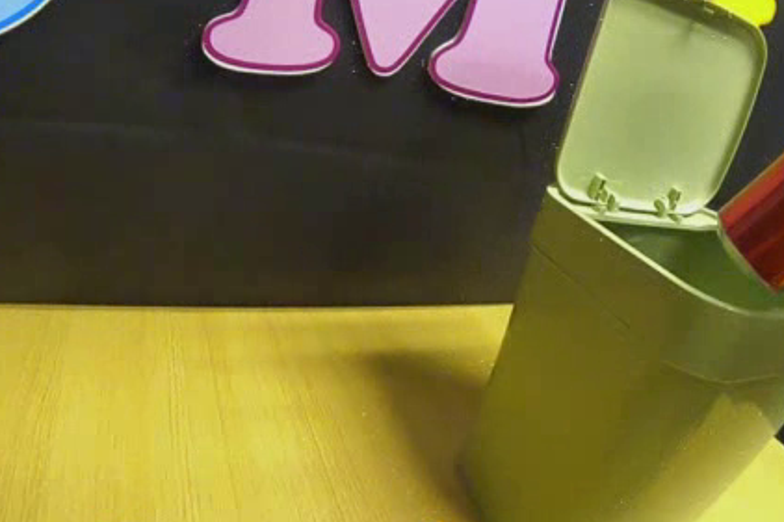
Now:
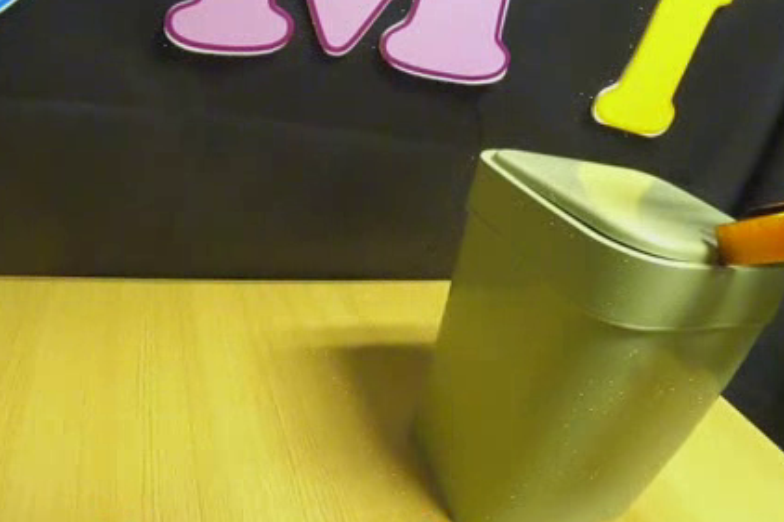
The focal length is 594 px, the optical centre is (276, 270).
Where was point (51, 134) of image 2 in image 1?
[75, 156]
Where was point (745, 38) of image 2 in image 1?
[783, 57]
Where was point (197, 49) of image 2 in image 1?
[237, 67]
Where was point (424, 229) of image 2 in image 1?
[470, 261]
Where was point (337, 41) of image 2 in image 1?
[385, 61]
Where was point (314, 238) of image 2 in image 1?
[351, 265]
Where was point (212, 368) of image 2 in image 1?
[246, 400]
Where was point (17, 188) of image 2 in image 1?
[38, 213]
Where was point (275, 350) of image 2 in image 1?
[312, 380]
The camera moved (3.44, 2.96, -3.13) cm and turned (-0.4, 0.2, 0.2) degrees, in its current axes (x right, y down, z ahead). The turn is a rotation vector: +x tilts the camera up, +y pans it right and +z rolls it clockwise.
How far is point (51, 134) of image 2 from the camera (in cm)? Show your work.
In image 1: (75, 156)
Lens distortion: too large to triangulate
Estimated depth ≈ 51.0 cm
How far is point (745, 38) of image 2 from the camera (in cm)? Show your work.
In image 1: (783, 57)
Lens distortion: too large to triangulate
Estimated depth ≈ 56.3 cm
